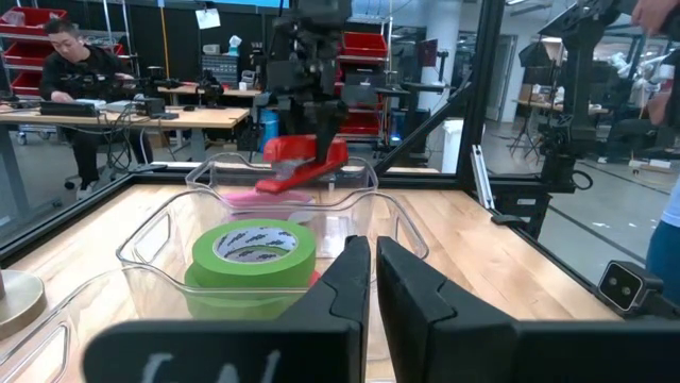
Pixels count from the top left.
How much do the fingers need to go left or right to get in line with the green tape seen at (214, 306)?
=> From here, 0.116 m to the left.
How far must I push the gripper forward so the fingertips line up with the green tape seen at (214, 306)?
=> 0.136 m forward.
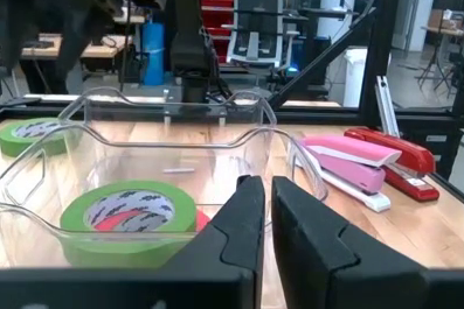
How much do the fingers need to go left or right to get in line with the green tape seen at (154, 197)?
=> From here, 0.091 m to the left.
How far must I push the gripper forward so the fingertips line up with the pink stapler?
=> 0.355 m forward.
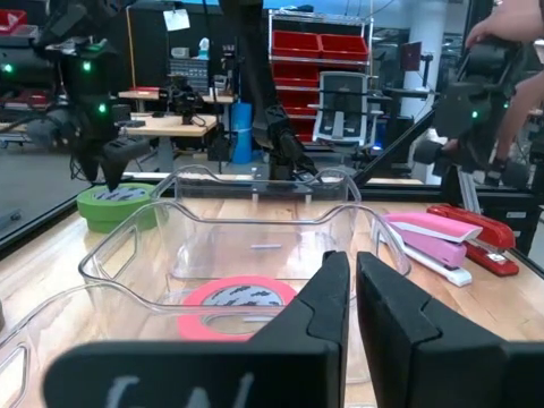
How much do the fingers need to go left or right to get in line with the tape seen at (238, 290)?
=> From here, 0.097 m to the left.
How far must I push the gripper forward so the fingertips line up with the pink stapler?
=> 0.358 m forward.
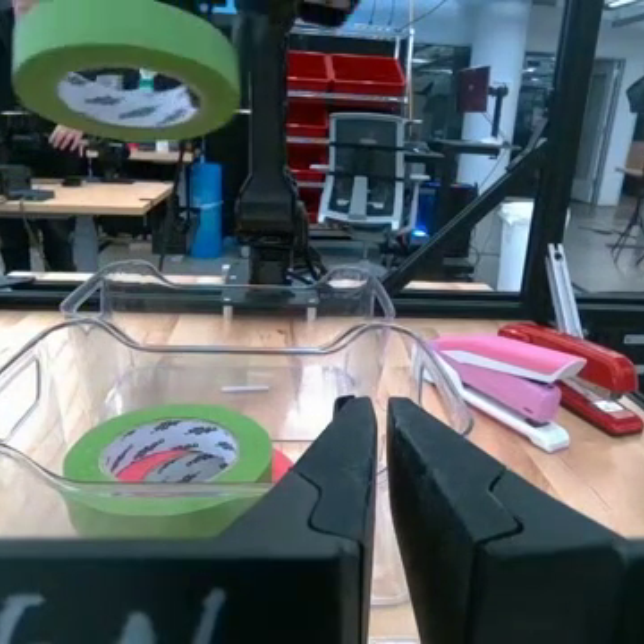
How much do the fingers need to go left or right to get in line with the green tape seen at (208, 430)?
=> From here, 0.091 m to the left.
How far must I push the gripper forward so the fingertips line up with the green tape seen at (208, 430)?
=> 0.236 m forward.
